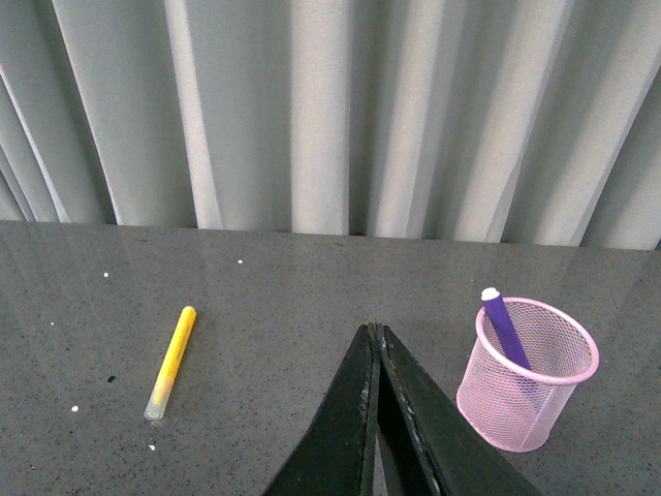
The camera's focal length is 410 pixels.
Need depth of point [644, 155] from the camera. Answer in a sentence.
The range from the camera to point [644, 155] is 573 millimetres.
Need depth of point [642, 321] from the camera. Answer in a sentence.
The range from the camera to point [642, 321] is 494 millimetres.
Need depth of point [442, 414] from the camera. Answer in a sentence.
The range from the camera to point [442, 414] is 68 millimetres.
Need depth of point [415, 380] from the camera. Answer in a sentence.
The range from the camera to point [415, 380] is 77 millimetres.
Need depth of point [445, 240] from the camera. Answer in a sentence.
The range from the camera to point [445, 240] is 638 millimetres.
Need depth of point [112, 27] from the camera. Answer in a sentence.
The range from the camera to point [112, 27] is 483 millimetres.
Looking at this photo, what's the depth of point [88, 152]? Answer in a sentence.
Point [88, 152] sits 598 millimetres from the camera.
